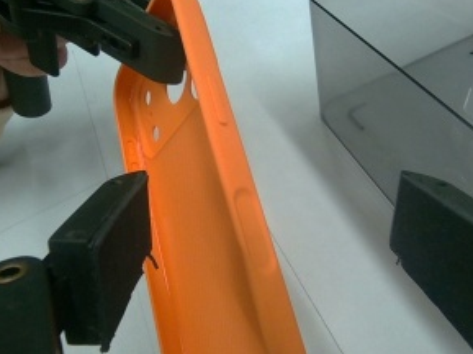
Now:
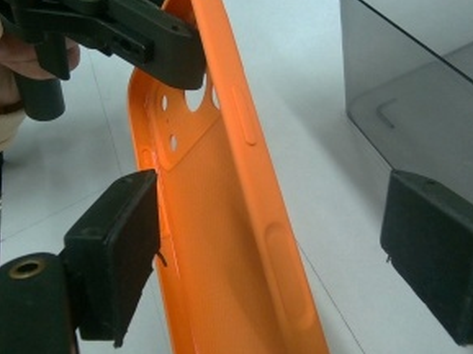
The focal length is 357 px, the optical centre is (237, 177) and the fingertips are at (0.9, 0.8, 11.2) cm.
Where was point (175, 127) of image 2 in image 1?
[158, 118]
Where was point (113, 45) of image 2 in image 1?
[102, 42]
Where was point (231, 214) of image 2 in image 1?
[211, 203]
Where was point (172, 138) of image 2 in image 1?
[155, 129]
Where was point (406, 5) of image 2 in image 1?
[374, 18]
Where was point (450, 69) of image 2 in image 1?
[409, 80]
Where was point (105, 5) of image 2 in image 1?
[95, 7]
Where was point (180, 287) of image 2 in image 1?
[167, 289]
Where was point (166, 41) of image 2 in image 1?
[150, 40]
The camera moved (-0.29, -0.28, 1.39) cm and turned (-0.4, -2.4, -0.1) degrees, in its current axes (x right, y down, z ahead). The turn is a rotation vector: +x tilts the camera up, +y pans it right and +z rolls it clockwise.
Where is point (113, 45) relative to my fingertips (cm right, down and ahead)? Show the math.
Same point in image 1: (102, 42)
Lens distortion: small
With the camera's turn undone = (102, 42) rotated by (0.4, 2.4, 0.1) degrees = (119, 41)
Shift in x = 119 − 113 = 6 px, too small to triangulate
Depth by eye ≈ 14.1 cm
Right of the camera = (x − centre x) × depth / focal length = (113 − 237) × 14.1 / 357 = -4.9 cm
Down from the camera = (y − centre y) × depth / focal length = (45 − 177) × 14.1 / 357 = -5.2 cm
From the fingertips = (right, down, depth) − fingertips = (-4.9, -5.2, 14.1) − (0.9, 0.8, 11.2) = (-5.8, -6.0, 2.9) cm
Is that point where the fingertips would close? no
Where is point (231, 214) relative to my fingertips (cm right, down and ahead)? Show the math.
Same point in image 1: (211, 203)
Lens distortion: small, but the point shifts too little to triangulate reliably
Depth by eye ≈ 12.4 cm
Right of the camera = (x − centre x) × depth / focal length = (231 − 237) × 12.4 / 357 = -0.2 cm
Down from the camera = (y − centre y) × depth / focal length = (214 − 177) × 12.4 / 357 = 1.3 cm
From the fingertips = (right, down, depth) − fingertips = (-0.2, 1.3, 12.4) − (0.9, 0.8, 11.2) = (-1.1, 0.5, 1.2) cm
Is that point where the fingertips would close? maybe
